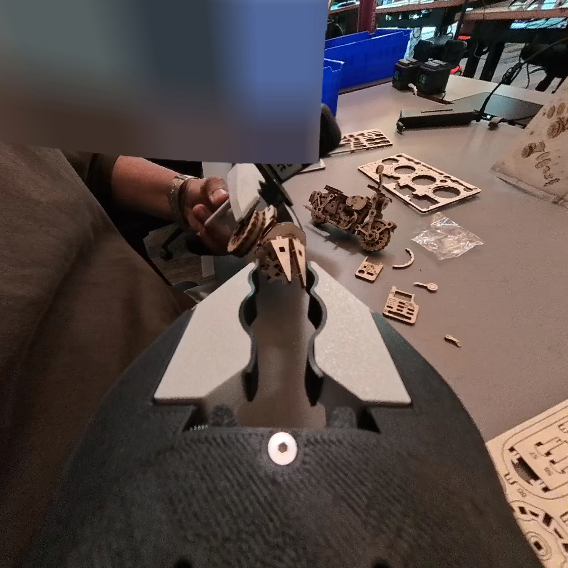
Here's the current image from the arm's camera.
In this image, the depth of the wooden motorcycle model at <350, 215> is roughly 11.6 in.
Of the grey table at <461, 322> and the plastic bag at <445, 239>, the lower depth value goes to the grey table.
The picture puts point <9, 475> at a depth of 4.7 in.
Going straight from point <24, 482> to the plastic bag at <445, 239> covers 15.2 in.
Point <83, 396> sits 6.1 in from the camera.
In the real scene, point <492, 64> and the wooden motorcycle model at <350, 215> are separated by 101.2 in, point to point.
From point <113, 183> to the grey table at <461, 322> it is 17.4 in.
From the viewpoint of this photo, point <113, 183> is 12.8 in away.
